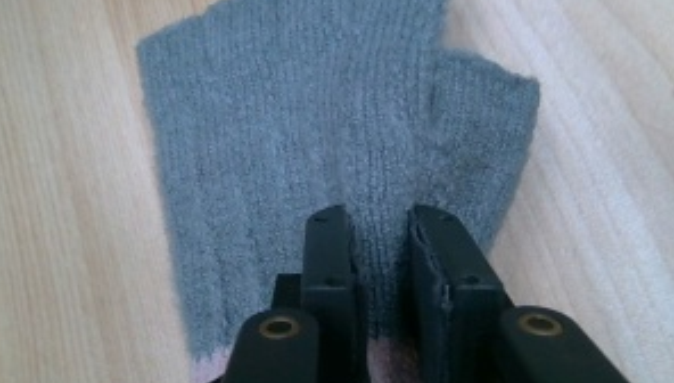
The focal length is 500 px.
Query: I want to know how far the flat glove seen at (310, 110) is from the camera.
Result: 4.1 in
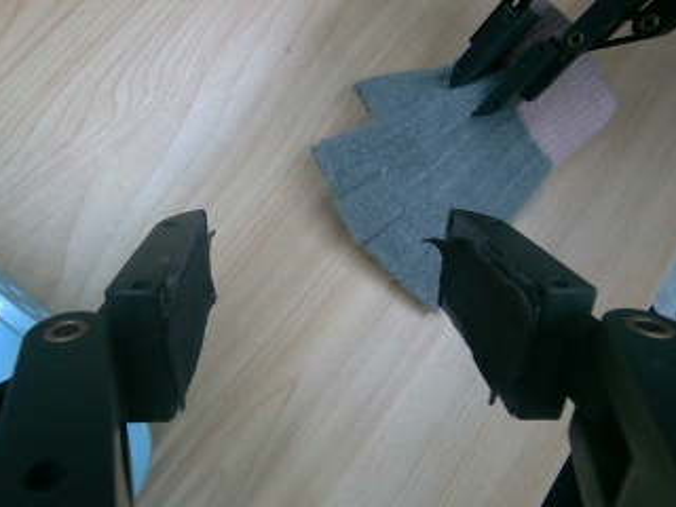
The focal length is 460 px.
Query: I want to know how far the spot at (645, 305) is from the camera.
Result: 10.0 in
